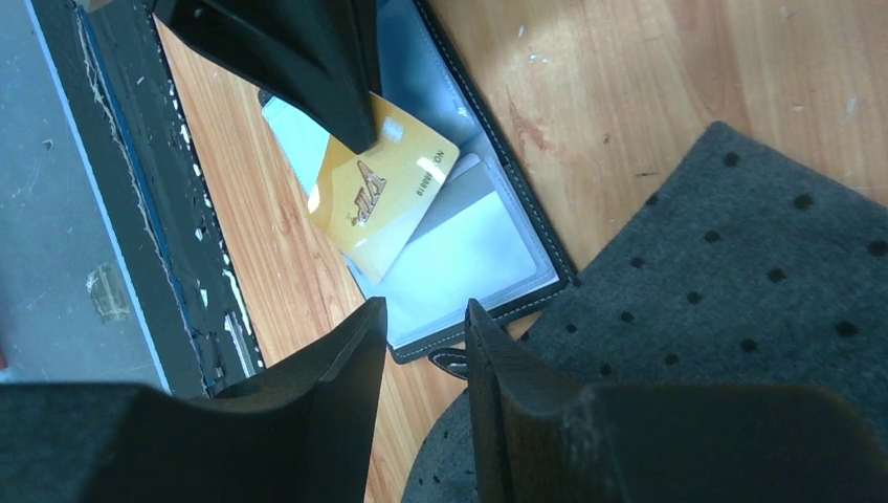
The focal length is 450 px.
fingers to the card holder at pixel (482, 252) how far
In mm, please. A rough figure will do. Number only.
47
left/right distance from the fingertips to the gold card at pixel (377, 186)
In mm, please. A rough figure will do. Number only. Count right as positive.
-21
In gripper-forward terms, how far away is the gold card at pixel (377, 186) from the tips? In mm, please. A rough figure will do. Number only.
64
